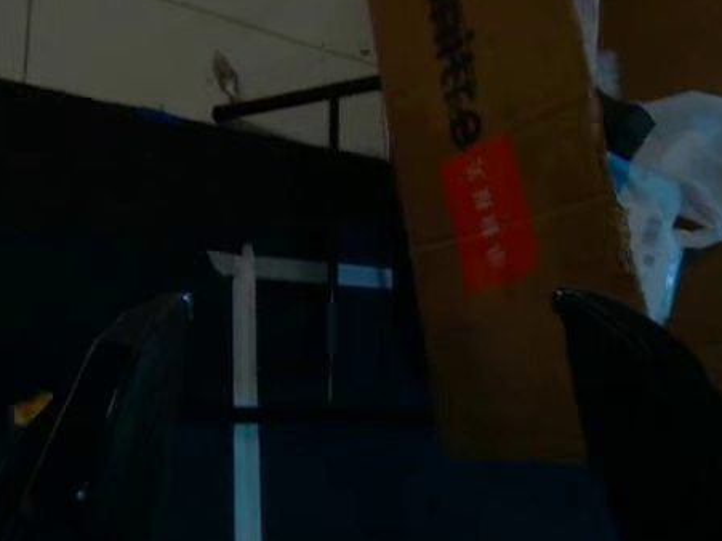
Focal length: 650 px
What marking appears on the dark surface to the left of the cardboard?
Pale strips forming a cross or T shape
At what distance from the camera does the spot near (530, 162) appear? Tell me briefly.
That's 42.7cm.
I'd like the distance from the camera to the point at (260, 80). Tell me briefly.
The depth is 96.0cm.
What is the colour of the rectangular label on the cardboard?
Red
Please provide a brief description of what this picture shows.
The picture shows a dimly lit view between two dark gripper fingers of a piece of printed cardboard, a dark surface with pale strips across it, thin black bars and some plastic packaging.
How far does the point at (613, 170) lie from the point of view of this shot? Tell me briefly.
It's about 52.7cm away.
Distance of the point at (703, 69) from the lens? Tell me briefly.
The depth is 61.9cm.
